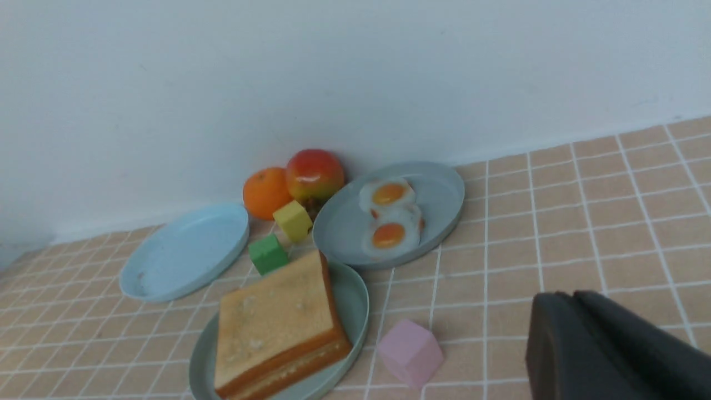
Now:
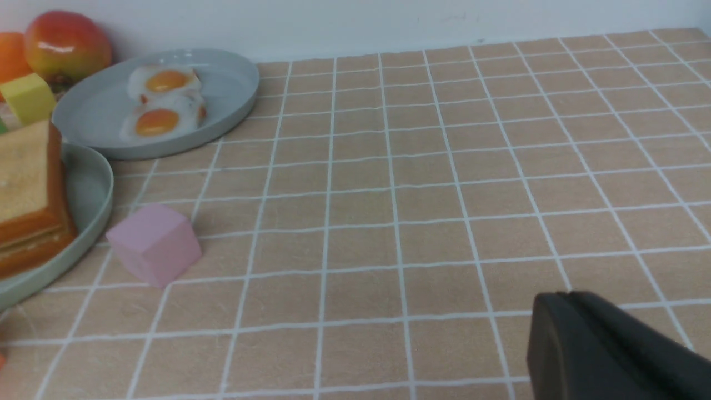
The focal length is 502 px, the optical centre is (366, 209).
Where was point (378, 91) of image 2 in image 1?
[576, 185]
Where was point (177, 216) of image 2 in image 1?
[424, 332]
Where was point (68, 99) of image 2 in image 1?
[320, 218]
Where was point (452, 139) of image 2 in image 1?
[661, 235]
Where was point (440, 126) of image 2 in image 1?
[645, 221]
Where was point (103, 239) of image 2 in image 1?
[367, 344]
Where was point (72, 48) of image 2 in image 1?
[318, 177]
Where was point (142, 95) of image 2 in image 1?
[372, 210]
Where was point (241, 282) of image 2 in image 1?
[481, 387]
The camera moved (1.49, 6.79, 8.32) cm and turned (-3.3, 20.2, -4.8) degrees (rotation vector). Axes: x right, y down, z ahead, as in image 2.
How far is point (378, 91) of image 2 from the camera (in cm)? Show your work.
Same point in image 1: (576, 185)
Lens distortion: small
Corrected for the turn = (576, 185) rotated by (3.3, -20.2, 4.8) degrees = (391, 168)
Disparity in y = 168 - 91 = 77 px
Pixels from centre = 168 - 209 = -41 px
Depth = (focal length * move down - pixels from centre * move ahead) / disparity = (502 * 6.79 - (-41) * 8.32) / 77 = (3408.58 - (-341.12)) / 77 = 3749.7 / 77 = 48.7 cm
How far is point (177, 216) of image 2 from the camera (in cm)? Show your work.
Same point in image 1: (424, 332)
Lens distortion: small
Corrected for the turn = (424, 332) rotated by (3.3, -20.2, 4.8) degrees = (235, 301)
Disparity in y = 301 - 216 = 85 px
Pixels from centre = 301 - 209 = 92 px
Depth = (focal length * move down - pixels from centre * move ahead) / disparity = (502 * 6.79 - 92 * 8.32) / 85 = (3408.58 - 765.44) / 85 = 2643.14 / 85 = 31.1 cm
